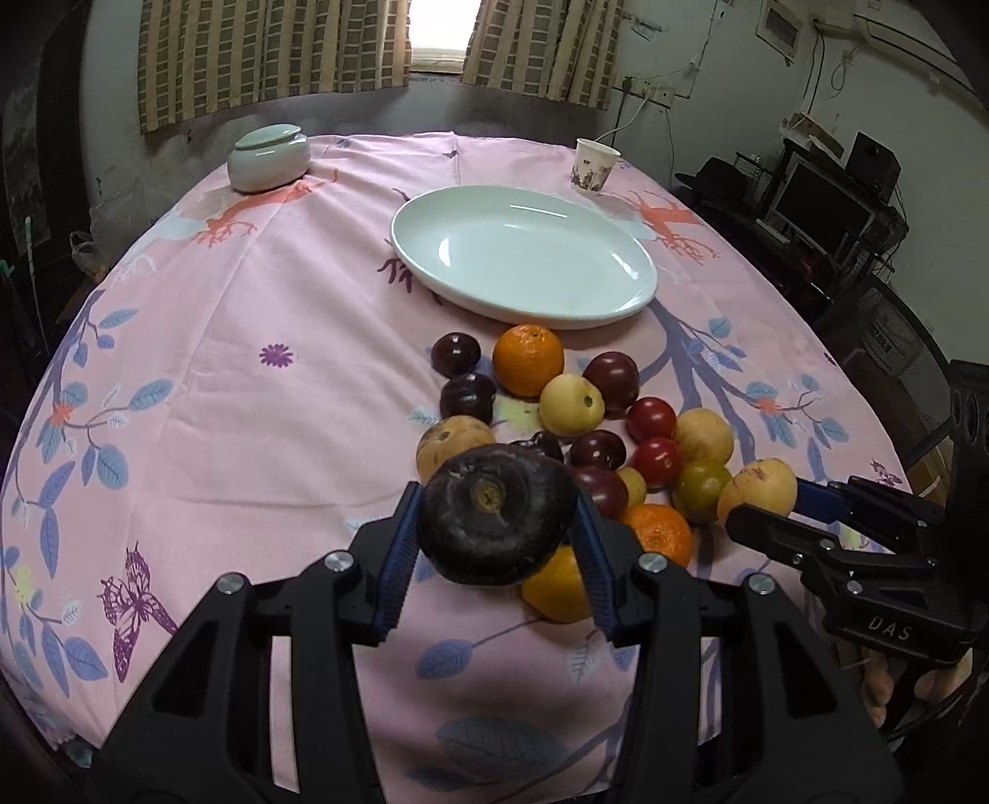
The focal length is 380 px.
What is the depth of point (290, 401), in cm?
21.6
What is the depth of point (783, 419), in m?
0.269
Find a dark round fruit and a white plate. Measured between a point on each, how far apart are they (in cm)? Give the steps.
Dark round fruit: pixel (496, 512), depth ≈ 10.6 cm
White plate: pixel (513, 255), depth ≈ 35.8 cm
Offset in the image plane ≈ 17.0 cm
Depth offset = 35.8 - 10.6 = 25.2 cm
Total distance = √(offset in the image plane² + depth offset²) = √(17.0² + 25.2²) = 30.4 cm
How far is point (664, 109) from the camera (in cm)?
102.3
